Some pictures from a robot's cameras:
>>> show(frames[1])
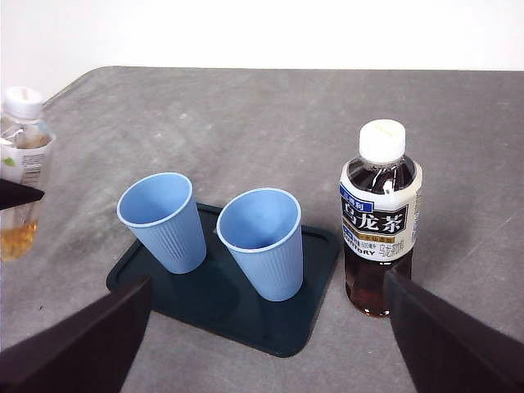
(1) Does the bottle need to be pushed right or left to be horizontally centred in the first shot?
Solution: left
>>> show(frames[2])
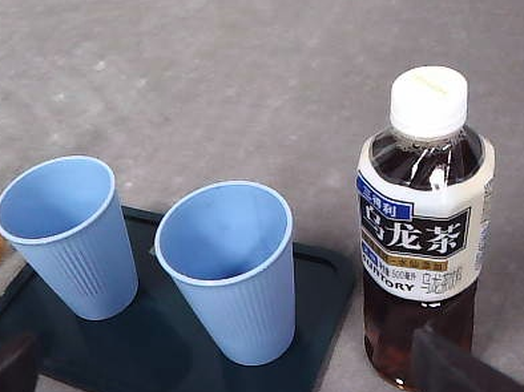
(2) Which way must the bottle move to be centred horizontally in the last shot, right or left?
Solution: left
